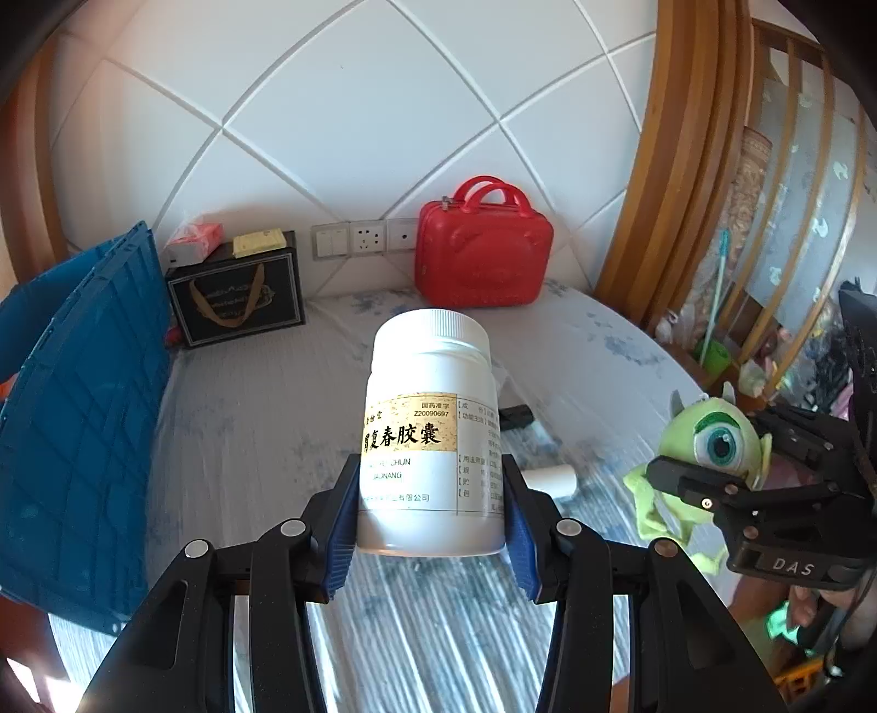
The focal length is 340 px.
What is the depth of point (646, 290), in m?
0.95
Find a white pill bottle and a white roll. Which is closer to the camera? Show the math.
White pill bottle: at (431, 471), depth ≈ 8.6 cm
White roll: at (558, 481), depth ≈ 42.3 cm
Depths: 8.6 < 42.3
Answer: white pill bottle
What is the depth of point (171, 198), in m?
0.48
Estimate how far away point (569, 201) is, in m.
0.81
